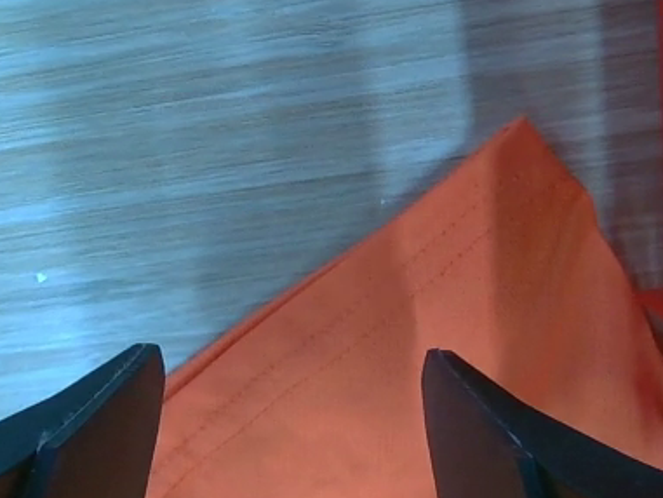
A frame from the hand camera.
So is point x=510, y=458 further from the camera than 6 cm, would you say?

yes

